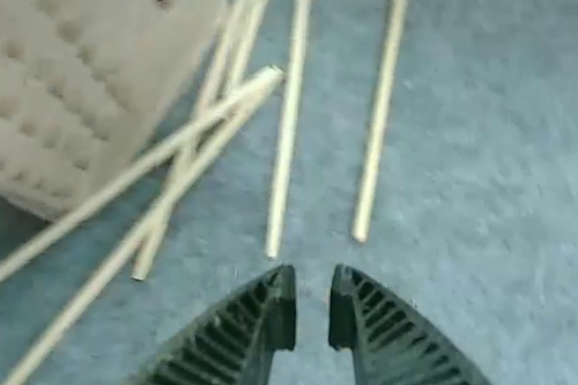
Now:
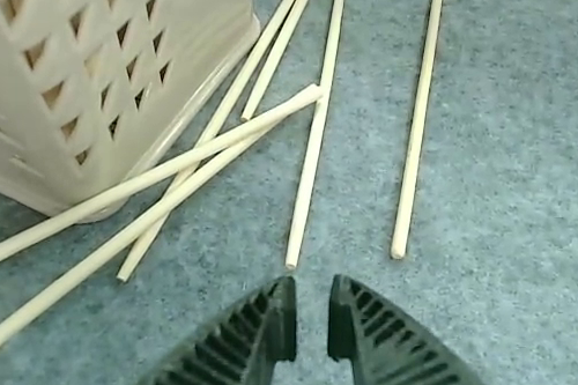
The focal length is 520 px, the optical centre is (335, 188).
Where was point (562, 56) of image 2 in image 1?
[526, 7]
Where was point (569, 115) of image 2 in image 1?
[523, 78]
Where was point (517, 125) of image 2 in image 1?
[472, 95]
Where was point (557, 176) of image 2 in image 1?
[503, 146]
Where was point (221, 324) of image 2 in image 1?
on the gripper
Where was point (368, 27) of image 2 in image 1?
out of view
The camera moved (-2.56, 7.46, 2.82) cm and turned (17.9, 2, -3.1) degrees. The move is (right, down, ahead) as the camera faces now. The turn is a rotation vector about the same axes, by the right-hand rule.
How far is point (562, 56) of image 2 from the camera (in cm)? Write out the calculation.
In image 1: (526, 7)
Lens distortion: small
With the camera's turn undone = (526, 7) rotated by (-17.9, -2, 3.1) degrees = (501, 187)
Shift in y = 187 - 56 = 131 px
Pixels from centre = 187 - 188 = -1 px
Depth = (focal length · move down - pixels from centre · move ahead) / shift = (520 · 7.46 - (-1) · 2.82) / 131 = (3879.2 - (-2.82)) / 131 = 3882.02 / 131 = 29.6 cm
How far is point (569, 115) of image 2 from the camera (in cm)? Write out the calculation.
In image 1: (523, 78)
Lens distortion: small
With the camera's turn undone = (523, 78) rotated by (-17.9, -2, 3.1) degrees = (501, 252)
Shift in y = 252 - 115 = 137 px
Pixels from centre = 252 - 188 = 64 px
Depth = (focal length · move down - pixels from centre · move ahead) / shift = (520 · 7.46 - 64 · 2.82) / 137 = (3879.2 - 180.48) / 137 = 3698.72 / 137 = 27.0 cm
